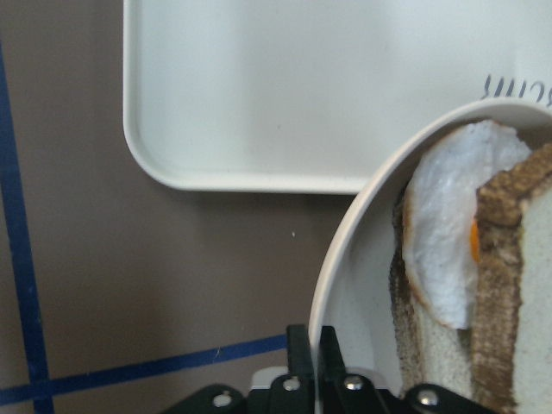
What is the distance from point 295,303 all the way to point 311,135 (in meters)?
0.110

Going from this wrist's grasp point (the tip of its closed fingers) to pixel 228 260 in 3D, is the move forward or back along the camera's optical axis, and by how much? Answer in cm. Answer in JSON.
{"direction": "forward", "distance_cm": 8.7}

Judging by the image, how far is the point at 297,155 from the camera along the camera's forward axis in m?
0.249

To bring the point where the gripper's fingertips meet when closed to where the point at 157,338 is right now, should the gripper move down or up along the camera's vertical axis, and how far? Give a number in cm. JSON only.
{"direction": "down", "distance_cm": 2.1}

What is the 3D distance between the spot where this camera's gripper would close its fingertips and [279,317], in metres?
0.104

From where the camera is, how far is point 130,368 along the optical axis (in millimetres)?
238

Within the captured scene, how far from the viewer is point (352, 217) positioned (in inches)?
5.81

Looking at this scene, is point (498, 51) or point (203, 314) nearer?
point (203, 314)

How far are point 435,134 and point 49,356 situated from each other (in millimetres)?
231

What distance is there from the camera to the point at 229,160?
23.7 centimetres

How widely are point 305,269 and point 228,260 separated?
0.171 ft

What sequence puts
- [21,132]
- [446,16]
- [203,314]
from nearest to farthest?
[21,132] → [203,314] → [446,16]

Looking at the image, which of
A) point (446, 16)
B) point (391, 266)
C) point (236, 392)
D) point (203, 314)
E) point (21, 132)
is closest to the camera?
point (236, 392)

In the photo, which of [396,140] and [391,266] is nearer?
[391,266]

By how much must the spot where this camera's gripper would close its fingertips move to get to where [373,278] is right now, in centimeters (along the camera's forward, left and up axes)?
(1.9, -3.0, 2.6)

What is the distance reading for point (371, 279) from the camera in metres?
0.178

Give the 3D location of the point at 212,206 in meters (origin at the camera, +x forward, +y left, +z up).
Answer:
(0.240, 0.039, 0.001)

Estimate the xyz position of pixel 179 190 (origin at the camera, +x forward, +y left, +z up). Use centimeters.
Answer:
(23.3, 5.7, 1.1)

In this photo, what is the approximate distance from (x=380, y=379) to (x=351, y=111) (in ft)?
0.519

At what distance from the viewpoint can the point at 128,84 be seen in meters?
0.208

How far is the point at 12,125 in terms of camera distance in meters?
0.204

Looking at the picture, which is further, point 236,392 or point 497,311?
point 497,311

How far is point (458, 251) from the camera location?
0.528ft

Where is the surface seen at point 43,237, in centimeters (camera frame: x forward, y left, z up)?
(21.5, 12.6, -1.6)

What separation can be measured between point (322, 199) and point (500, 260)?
0.129m

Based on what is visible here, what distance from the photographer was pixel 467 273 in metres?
0.161

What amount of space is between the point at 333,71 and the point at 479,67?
0.113 meters
